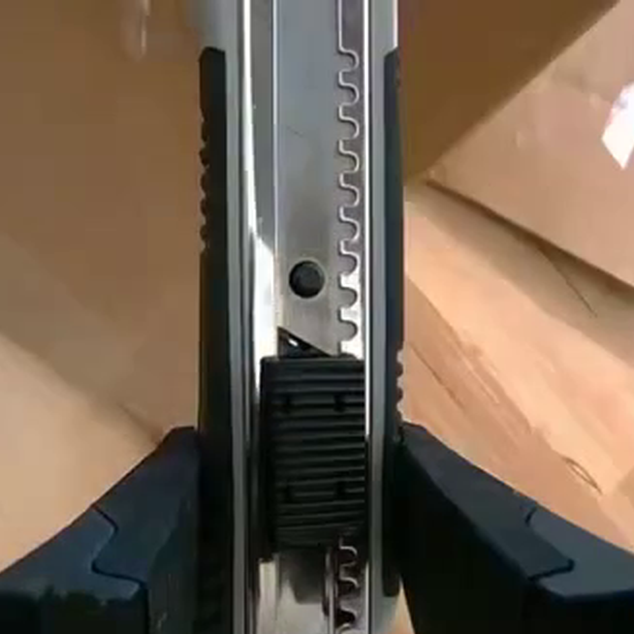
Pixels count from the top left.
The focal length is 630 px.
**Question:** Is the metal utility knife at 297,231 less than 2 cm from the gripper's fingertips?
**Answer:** No

